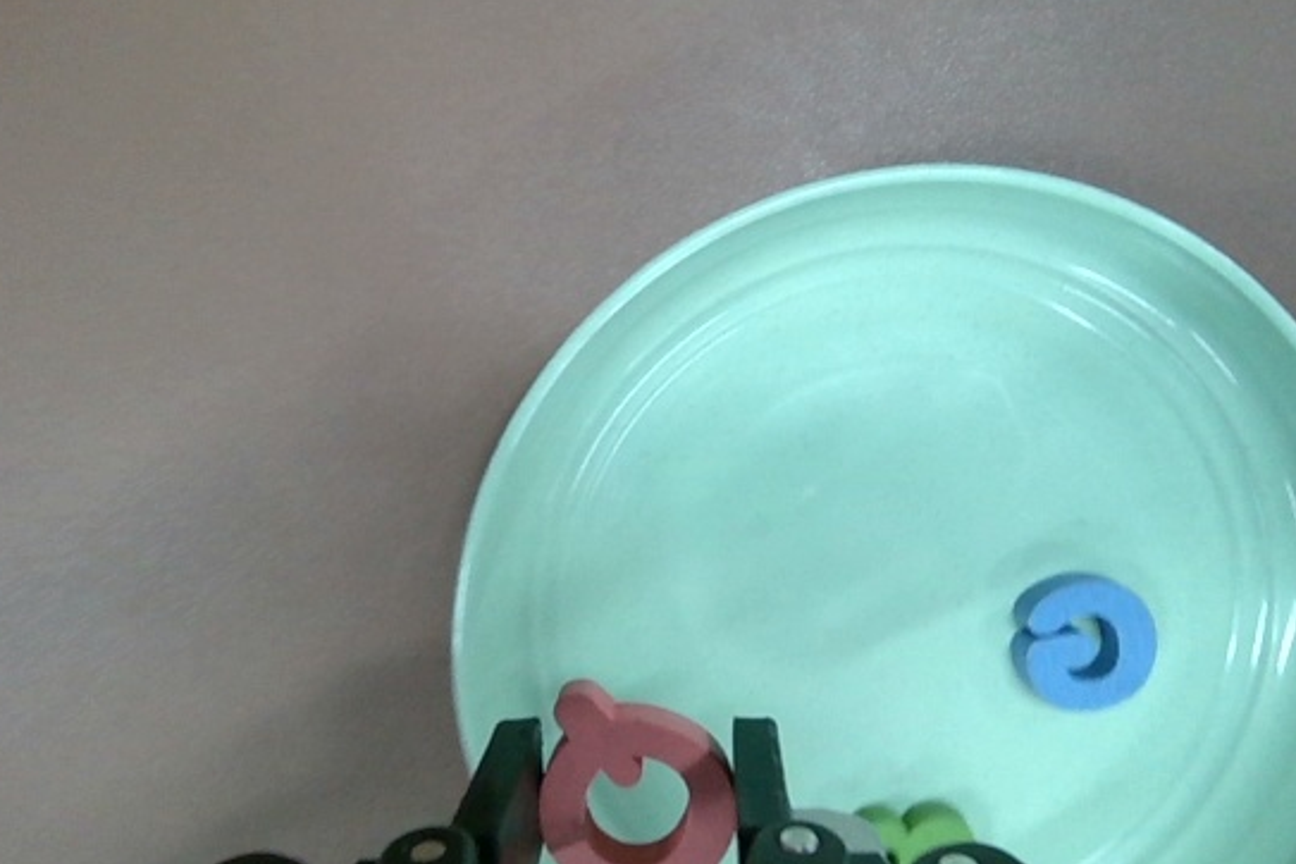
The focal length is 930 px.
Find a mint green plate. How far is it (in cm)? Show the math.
Pixel: (898, 397)
Edge pixels: (871, 801), (1062, 183)
Size in the image = √((1062 - 871)² + (801 - 183)²) = 647 px
Physical size ≈ 14.5 cm
Depth = focal length × physical size / size in the image = 930 × 14.5 / 647 = 20.8 cm
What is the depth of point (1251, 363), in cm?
19.4
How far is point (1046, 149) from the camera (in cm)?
20.6
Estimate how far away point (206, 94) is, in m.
0.200
